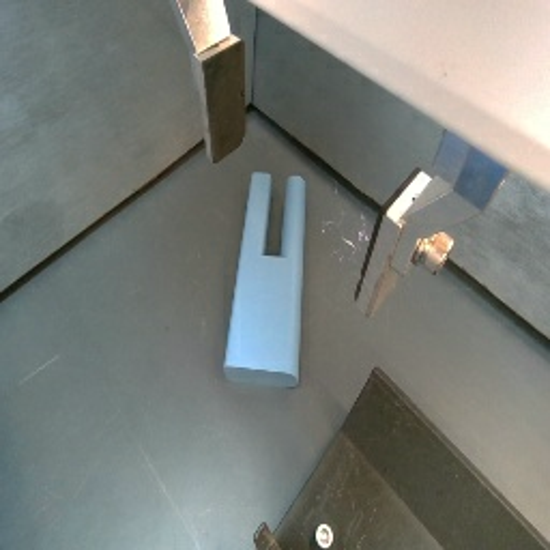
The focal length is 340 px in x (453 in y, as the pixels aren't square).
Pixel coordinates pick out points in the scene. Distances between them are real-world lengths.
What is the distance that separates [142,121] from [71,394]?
7.82 inches

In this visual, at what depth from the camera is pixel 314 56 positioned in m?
0.348

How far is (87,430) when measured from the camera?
0.761ft

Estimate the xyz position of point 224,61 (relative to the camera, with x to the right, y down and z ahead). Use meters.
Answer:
(-0.018, -0.068, 0.140)

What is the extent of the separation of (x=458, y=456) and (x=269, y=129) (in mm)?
298

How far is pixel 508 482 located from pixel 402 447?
0.251 ft

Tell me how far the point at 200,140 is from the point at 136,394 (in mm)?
220

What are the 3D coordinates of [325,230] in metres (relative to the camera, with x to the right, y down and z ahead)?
(0.053, -0.032, 0.312)

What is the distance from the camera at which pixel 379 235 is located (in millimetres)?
115

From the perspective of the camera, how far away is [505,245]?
0.262m

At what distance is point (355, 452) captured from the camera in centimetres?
21.7

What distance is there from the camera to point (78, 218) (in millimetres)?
302

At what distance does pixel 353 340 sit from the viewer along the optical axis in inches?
10.27

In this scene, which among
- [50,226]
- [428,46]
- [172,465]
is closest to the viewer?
[428,46]

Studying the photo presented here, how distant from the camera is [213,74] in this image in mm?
141

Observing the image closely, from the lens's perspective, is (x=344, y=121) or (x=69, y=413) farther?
(x=344, y=121)

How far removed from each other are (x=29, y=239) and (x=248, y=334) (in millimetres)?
201

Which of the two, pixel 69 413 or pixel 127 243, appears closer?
pixel 69 413

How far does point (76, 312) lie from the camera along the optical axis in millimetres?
275

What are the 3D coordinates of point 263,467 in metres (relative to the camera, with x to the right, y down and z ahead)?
(-0.004, 0.093, 0.220)

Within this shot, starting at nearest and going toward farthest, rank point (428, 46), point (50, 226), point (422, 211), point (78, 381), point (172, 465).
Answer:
point (428, 46) → point (422, 211) → point (172, 465) → point (78, 381) → point (50, 226)

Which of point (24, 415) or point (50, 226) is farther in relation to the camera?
point (50, 226)
